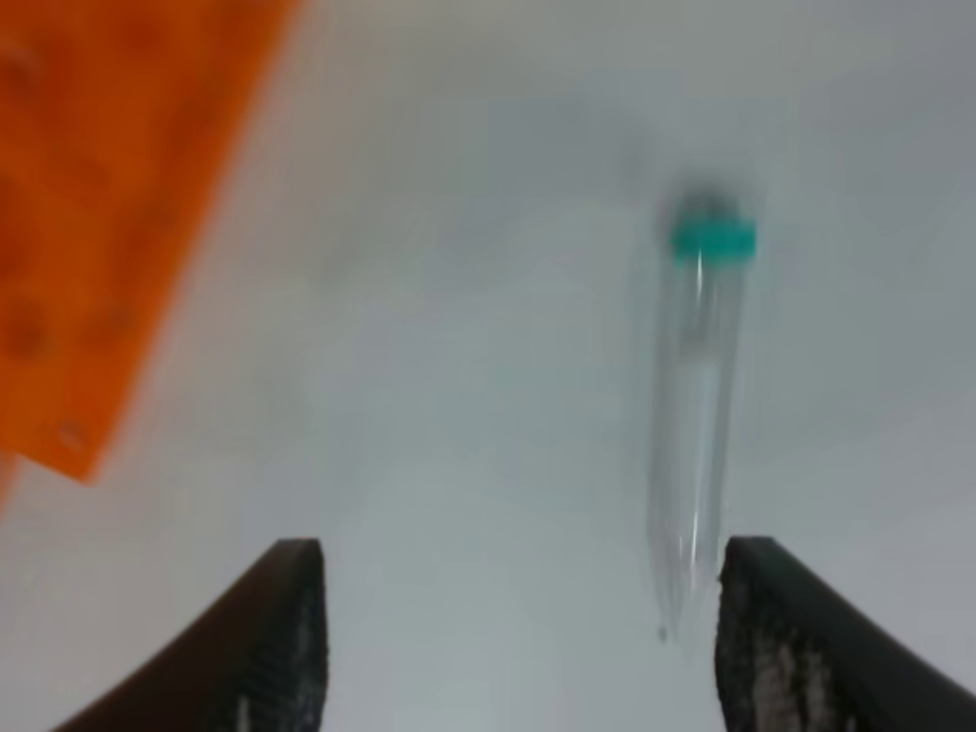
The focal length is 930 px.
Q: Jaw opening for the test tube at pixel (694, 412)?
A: roughly 2 centimetres
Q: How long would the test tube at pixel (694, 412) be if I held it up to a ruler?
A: roughly 12 centimetres
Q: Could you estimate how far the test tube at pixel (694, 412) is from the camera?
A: roughly 25 centimetres
